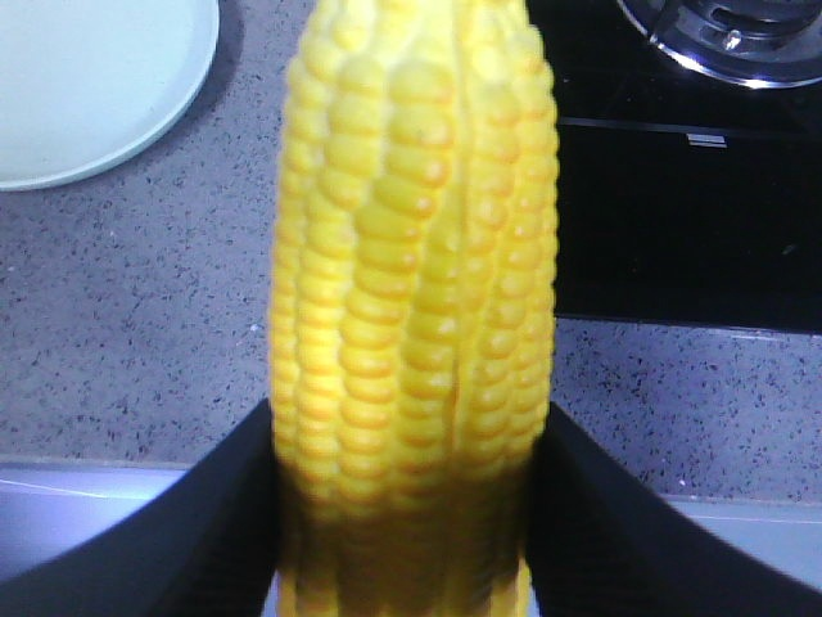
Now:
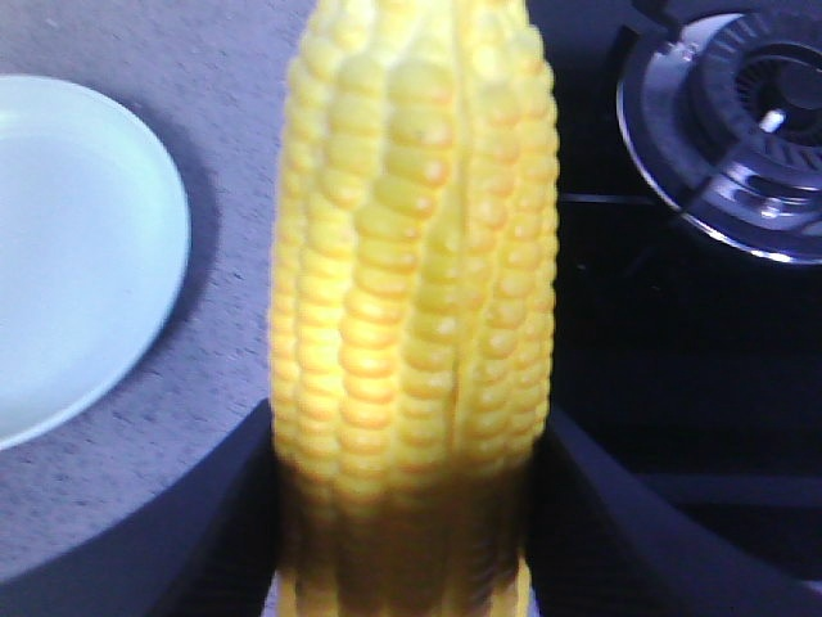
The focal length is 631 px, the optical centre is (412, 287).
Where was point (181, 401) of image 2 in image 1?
[209, 171]
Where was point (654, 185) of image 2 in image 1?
[633, 19]
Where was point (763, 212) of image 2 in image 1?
[727, 44]
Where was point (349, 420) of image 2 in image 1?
moved
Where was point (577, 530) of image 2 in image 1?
on the gripper
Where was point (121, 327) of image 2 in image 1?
[155, 105]
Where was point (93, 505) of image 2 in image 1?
[130, 247]
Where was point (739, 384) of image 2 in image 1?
[698, 180]
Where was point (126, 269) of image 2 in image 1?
[159, 60]
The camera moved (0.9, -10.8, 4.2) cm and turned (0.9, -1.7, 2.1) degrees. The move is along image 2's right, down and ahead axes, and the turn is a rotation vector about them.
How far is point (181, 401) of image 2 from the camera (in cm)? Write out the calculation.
Same point in image 1: (209, 171)
Lens distortion: small
Without the rotation = (209, 171) rotated by (-0.9, 1.7, -2.1) degrees = (226, 189)
Shift in y = 189 - 401 = -212 px
Pixels from centre = 189 - 287 = -98 px
Depth = (focal length * move down - pixels from centre * move ahead) / shift = (631 * (-10.8) - (-98) * 4.2) / (-212) = (-6814.8 - (-411.6)) / (-212) = -6403.2 / (-212) = 30.2 cm
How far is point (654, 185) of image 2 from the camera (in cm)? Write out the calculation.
Same point in image 1: (633, 19)
Lens distortion: small
Without the rotation = (633, 19) rotated by (-0.9, 1.7, -2.1) degrees = (643, 20)
Shift in y = 20 - 185 = -165 px
Pixels from centre = 20 - 287 = -267 px
Depth = (focal length * move down - pixels from centre * move ahead) / shift = (631 * (-10.8) - (-267) * 4.2) / (-165) = (-6814.8 - (-1121.4)) / (-165) = -5693.4 / (-165) = 34.5 cm
